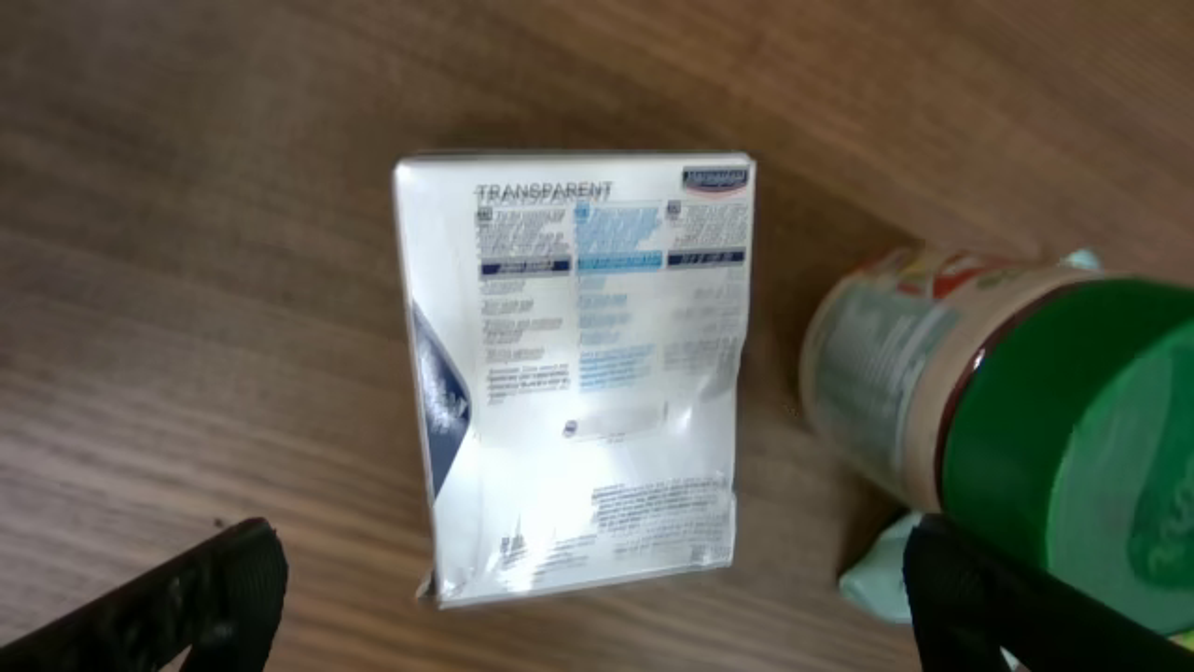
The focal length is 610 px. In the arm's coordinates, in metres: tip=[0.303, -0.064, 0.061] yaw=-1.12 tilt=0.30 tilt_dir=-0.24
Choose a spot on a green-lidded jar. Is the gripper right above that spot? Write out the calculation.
Green-lidded jar: at (1045, 439)
Spot straight below the gripper: (552, 429)
Gap right in the image: about 0.076 m
Gap up in the image: about 0.015 m
Image right, in the arm's axes = (cos(yaw), sin(yaw)) = (cos(-1.12), sin(-1.12)) = (0.436, -0.900)
Image up, in the arm's axes = (-sin(yaw), cos(yaw)) = (0.900, 0.436)
Move = gap right * image right + gap up * image up = 0.076 * (0.436, -0.900) + 0.015 * (0.900, 0.436) = (0.047, -0.062) m
Goal = tip + move = (0.303, -0.064) + (0.047, -0.062) = (0.350, -0.126) m
Length of the move = sqrt(0.047^2 + (-0.062)^2) = 0.078 m
Lined up (within 0.02 m)? 0.078 >= 0.02, so no
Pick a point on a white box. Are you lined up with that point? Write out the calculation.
White box: at (581, 381)
Spot straight below the gripper: (552, 429)
Gap right in the image: about 0.007 m
Gap up in the image: about 0.012 m
Image right, in the arm's axes = (cos(yaw), sin(yaw)) = (cos(-1.12), sin(-1.12)) = (0.436, -0.900)
Image up, in the arm's axes = (-sin(yaw), cos(yaw)) = (0.900, 0.436)
Move = gap right * image right + gap up * image up = 0.007 * (0.436, -0.900) + 0.012 * (0.900, 0.436) = (0.014, -0.001) m
Goal = tip + move = (0.303, -0.064) + (0.014, -0.001) = (0.317, -0.065) m
Length of the move = sqrt(0.014^2 + (-0.001)^2) = 0.014 m
Lined up (within 0.02 m)? 0.014 < 0.02, so yes
